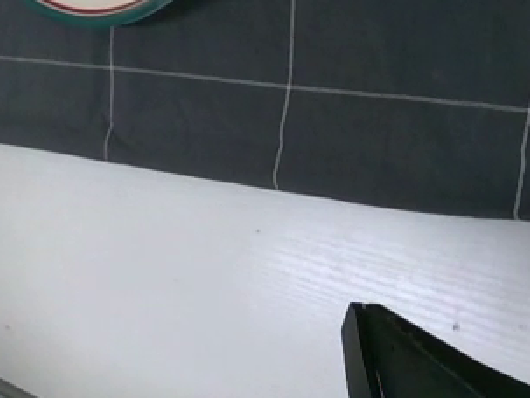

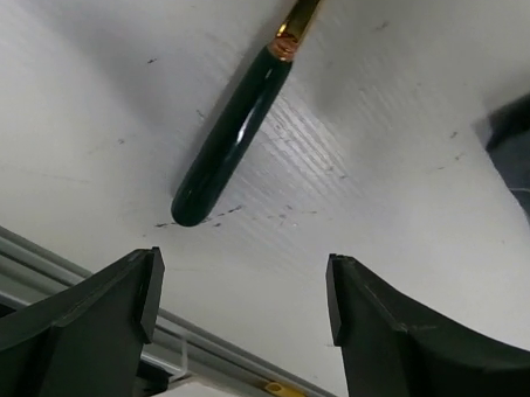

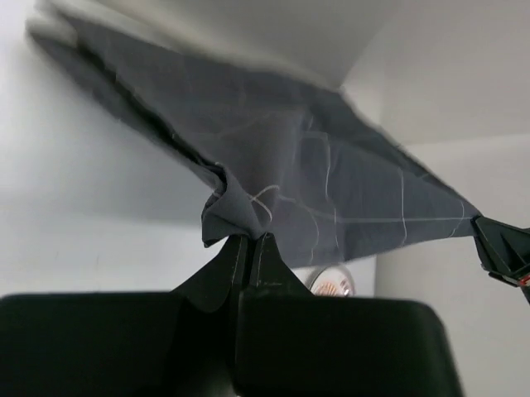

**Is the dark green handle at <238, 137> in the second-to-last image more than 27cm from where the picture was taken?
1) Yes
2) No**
2

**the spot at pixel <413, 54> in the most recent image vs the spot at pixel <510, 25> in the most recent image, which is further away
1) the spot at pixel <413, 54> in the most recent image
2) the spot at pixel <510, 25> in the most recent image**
1

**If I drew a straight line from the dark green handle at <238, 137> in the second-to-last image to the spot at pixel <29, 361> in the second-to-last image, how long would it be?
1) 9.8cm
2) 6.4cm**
1

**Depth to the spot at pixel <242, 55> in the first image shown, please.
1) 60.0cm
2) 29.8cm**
2

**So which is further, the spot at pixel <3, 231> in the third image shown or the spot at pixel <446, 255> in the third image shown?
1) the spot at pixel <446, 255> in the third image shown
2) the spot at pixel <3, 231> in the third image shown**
1

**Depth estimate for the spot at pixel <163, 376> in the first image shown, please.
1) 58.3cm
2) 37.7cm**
2

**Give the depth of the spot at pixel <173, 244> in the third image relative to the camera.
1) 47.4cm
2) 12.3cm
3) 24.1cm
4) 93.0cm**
1

